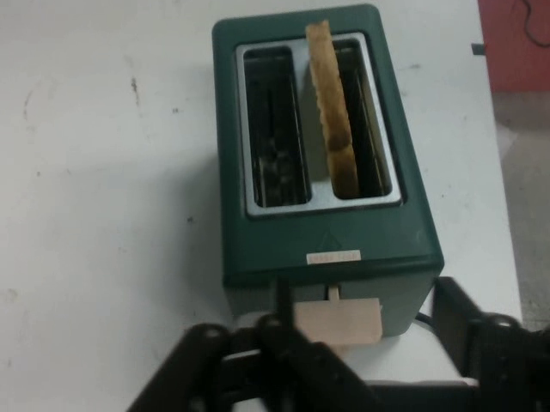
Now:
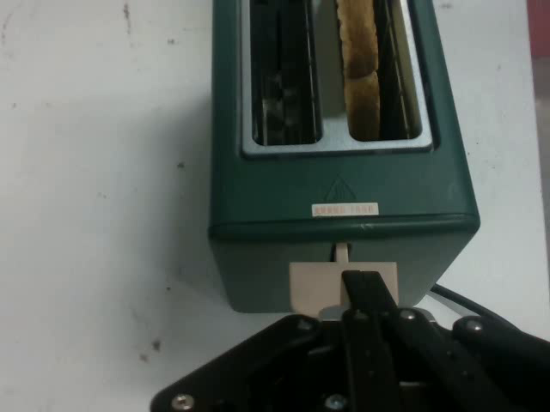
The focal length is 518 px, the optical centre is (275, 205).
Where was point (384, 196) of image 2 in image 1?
[365, 245]
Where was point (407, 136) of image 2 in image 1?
[382, 192]
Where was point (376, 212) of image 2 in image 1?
[359, 258]
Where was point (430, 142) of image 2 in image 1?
[399, 197]
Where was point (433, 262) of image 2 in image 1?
[411, 296]
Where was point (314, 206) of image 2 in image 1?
[308, 255]
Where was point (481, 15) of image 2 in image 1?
[447, 72]
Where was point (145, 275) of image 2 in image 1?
[163, 320]
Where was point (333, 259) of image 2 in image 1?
[327, 298]
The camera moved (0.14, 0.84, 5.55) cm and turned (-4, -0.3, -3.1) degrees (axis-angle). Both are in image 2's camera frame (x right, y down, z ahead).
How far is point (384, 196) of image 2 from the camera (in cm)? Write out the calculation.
Same point in image 1: (365, 245)
Lens distortion: small
With the camera's turn undone = (365, 245) rotated by (4, 0.3, 3.1) degrees = (366, 214)
Disparity in x = 366 − 384 = -18 px
Pixels from centre = 366 − 275 = 91 px
Depth = (focal length × move right − pixels from centre × move ahead) / disparity = (518 × 0.14 − 91 × 5.55) / (-18) = (72.52 − 505.05) / (-18) = -432.53 / (-18) = 24.0 cm
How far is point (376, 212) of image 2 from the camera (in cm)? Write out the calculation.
Same point in image 1: (359, 258)
Lens distortion: small
With the camera's turn undone = (359, 258) rotated by (4, 0.3, 3.1) degrees = (359, 226)
Disparity in x = 359 − 376 = -17 px
Pixels from centre = 359 − 275 = 84 px
Depth = (focal length × move right − pixels from centre × move ahead) / disparity = (518 × 0.14 − 84 × 5.55) / (-17) = (72.52 − 466.2) / (-17) = -393.68 / (-17) = 23.2 cm
